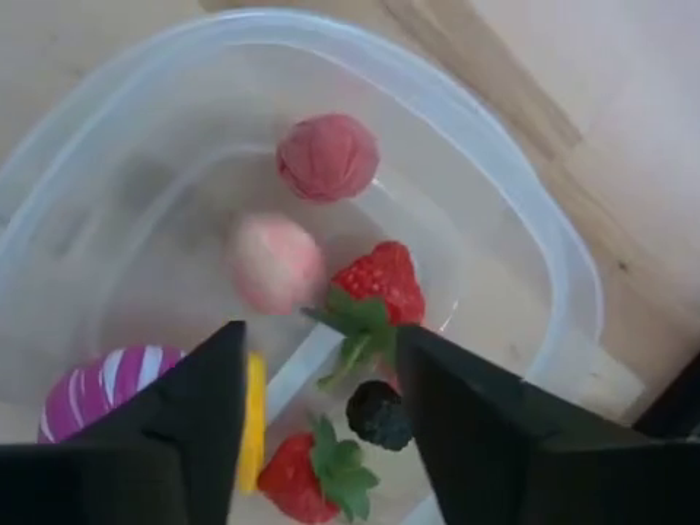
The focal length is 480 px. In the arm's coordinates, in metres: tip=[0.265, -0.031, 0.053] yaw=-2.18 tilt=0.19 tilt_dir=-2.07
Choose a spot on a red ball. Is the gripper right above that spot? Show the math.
Red ball: at (327, 155)
Spot straight below the gripper: (298, 279)
Gap right in the image ≈ 0.009 m
Gap up in the image ≈ 0.037 m
Image right, in the arm's axes = (cos(yaw), sin(yaw)) = (cos(-2.18), sin(-2.18)) = (-0.572, -0.820)
Image up, in the arm's axes = (-sin(yaw), cos(yaw)) = (0.820, -0.572)
Move = gap right × image right + gap up × image up = 0.009 × (-0.572, -0.820) + 0.037 × (0.820, -0.572) = (0.025, -0.029) m
Target = tip + move = (0.265, -0.031) + (0.025, -0.029) = (0.290, -0.060) m
Length of the move = √(0.025² + (-0.029)²) = 0.038 m
Lined up (within 0.02 m)? 0.038 ≥ 0.02, so no
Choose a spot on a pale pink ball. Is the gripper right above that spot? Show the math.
Pale pink ball: at (271, 263)
Spot straight below the gripper: (298, 279)
Gap right in the image ≈ -0.008 m
Gap up in the image ≈ 0.006 m
Image right, in the arm's axes = (cos(yaw), sin(yaw)) = (cos(-2.18), sin(-2.18)) = (-0.572, -0.820)
Image up, in the arm's axes = (-sin(yaw), cos(yaw)) = (0.820, -0.572)
Move = gap right × image right + gap up × image up = -0.008 × (-0.572, -0.820) + 0.006 × (0.820, -0.572) = (0.009, 0.003) m
Target = tip + move = (0.265, -0.031) + (0.009, 0.003) = (0.274, -0.028) m
Length of the move = √(0.009² + 0.003²) = 0.009 m
Lined up (within 0.02 m)? 0.009 < 0.02, so yes
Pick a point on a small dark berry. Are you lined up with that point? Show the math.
Small dark berry: at (376, 416)
Spot straight below the gripper: (298, 279)
Gap right in the image ≈ 0.033 m
Gap up in the image ≈ -0.062 m
Image right, in the arm's axes = (cos(yaw), sin(yaw)) = (cos(-2.18), sin(-2.18)) = (-0.572, -0.820)
Image up, in the arm's axes = (-sin(yaw), cos(yaw)) = (0.820, -0.572)
Move = gap right × image right + gap up × image up = 0.033 × (-0.572, -0.820) + (-0.062) × (0.820, -0.572) = (-0.070, 0.008) m
Target = tip + move = (0.265, -0.031) + (-0.070, 0.008) = (0.195, -0.023) m
Length of the move = √((-0.070)² + 0.008²) = 0.070 m
Lined up (within 0.02 m)? 0.070 ≥ 0.02, so no
